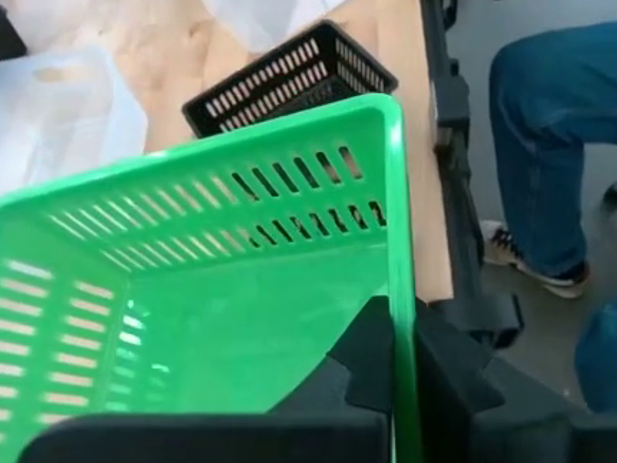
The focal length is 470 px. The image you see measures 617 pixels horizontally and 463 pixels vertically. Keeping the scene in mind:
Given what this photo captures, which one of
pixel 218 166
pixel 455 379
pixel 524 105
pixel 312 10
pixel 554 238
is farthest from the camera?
pixel 554 238

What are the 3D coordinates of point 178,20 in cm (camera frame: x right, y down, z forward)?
(-15.0, -24.5, 55.9)

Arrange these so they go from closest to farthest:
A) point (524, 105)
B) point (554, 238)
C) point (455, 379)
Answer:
point (455, 379) < point (524, 105) < point (554, 238)

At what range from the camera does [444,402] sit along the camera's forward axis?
0.065 m

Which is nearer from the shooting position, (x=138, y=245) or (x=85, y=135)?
(x=138, y=245)

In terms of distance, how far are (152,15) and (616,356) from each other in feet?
2.154

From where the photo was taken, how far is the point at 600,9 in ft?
4.468

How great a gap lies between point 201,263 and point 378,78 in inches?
9.88

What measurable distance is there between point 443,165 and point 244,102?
0.191 meters

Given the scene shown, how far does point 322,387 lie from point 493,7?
5.579 feet

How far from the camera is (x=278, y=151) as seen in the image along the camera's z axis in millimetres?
149

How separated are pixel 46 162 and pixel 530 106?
648 millimetres

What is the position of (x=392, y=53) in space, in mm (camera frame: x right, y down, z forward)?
(84, -176, 457)

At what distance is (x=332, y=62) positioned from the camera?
44.1 cm

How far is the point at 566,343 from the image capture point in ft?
3.370

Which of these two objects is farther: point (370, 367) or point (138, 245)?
point (138, 245)

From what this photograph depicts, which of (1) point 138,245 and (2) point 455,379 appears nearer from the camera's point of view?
(2) point 455,379

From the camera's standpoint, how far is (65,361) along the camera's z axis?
0.629 feet

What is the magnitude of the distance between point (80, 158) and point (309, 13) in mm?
280

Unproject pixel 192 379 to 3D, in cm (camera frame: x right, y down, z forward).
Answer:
(-4.5, 5.8, 18.5)

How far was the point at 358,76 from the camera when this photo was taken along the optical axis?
41.5cm

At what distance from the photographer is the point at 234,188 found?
16.6 cm

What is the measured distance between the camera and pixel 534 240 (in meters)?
0.936
